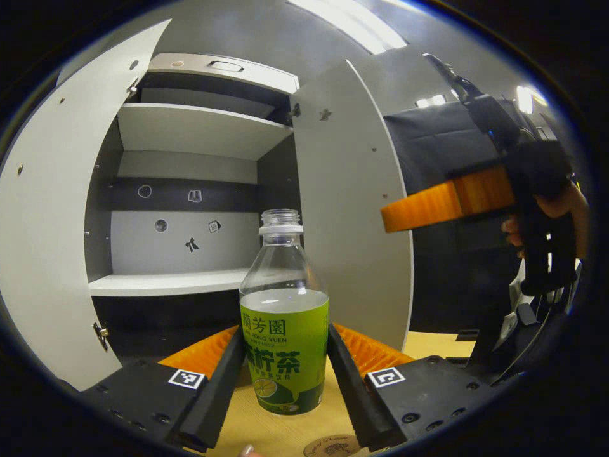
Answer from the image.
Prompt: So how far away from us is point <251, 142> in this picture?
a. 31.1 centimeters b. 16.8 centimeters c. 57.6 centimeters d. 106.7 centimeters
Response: c

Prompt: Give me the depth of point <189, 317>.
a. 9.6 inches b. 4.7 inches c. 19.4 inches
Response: c

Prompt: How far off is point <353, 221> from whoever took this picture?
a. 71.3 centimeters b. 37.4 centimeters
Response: b

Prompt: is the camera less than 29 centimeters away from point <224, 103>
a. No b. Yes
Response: a

